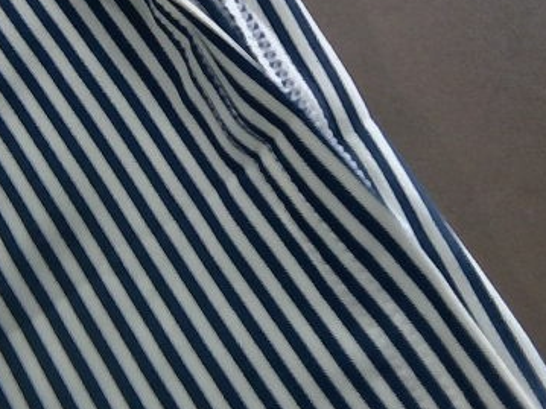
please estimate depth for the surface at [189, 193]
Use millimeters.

171 mm

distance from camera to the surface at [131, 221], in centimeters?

16.9 cm

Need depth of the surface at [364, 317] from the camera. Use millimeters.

164 mm

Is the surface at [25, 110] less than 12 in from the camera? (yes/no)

Yes

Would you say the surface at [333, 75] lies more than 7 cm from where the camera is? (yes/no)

Yes

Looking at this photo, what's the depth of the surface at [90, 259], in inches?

6.5 in

